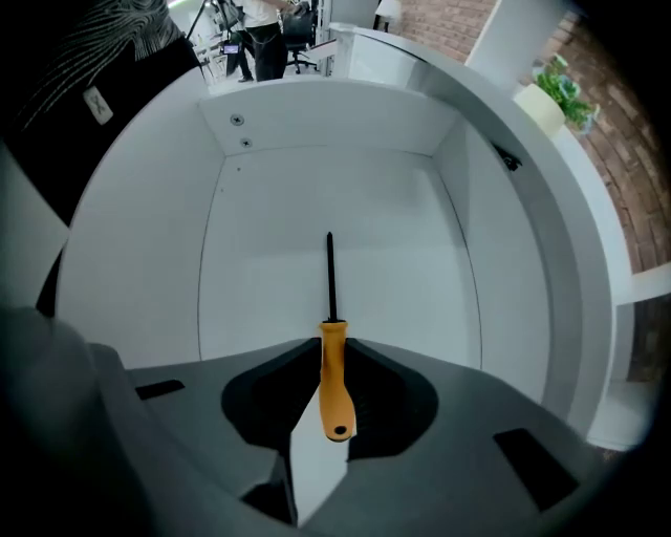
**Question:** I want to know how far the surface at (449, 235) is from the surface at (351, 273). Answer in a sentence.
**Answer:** Going straight from the surface at (449, 235) to the surface at (351, 273) covers 12.3 cm.

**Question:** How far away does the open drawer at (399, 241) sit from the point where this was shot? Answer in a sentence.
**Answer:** The open drawer at (399, 241) appears at a camera distance of 15.0 cm.

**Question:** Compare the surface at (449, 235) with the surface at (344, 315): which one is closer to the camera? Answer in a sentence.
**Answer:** Of the surface at (449, 235) and the surface at (344, 315), the one in front from the camera's view is the surface at (344, 315).

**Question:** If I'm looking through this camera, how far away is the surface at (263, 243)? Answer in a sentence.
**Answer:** The distance between the camera and the surface at (263, 243) comes out to 14.4 cm.

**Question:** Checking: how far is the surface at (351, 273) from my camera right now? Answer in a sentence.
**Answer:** From where the picture was taken, the surface at (351, 273) is about 14.1 cm away.

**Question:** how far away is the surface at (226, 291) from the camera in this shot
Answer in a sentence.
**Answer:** The depth at the surface at (226, 291) is 13.2 cm.

